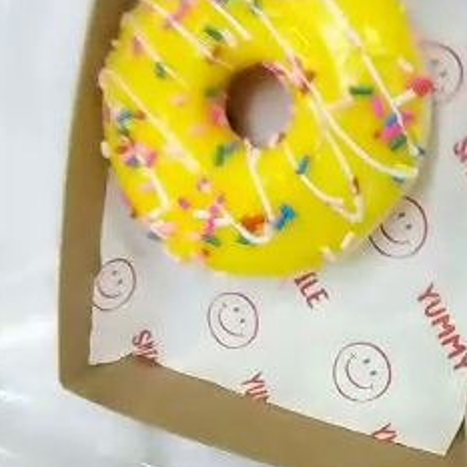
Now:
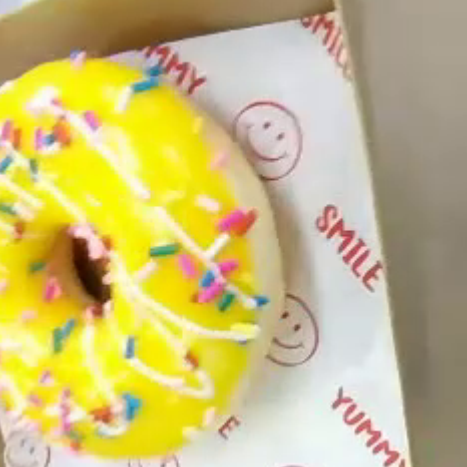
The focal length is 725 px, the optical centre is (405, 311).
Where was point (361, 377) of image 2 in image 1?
moved
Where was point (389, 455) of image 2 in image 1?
moved
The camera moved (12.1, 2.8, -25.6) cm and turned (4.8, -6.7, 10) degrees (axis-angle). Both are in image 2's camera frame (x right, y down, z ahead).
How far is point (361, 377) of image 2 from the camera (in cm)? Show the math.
Same point in image 1: it moved, so can't triangulate
Depth: about 17.6 cm
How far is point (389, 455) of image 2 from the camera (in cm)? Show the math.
Same point in image 1: it moved, so can't triangulate
Depth: about 17.7 cm
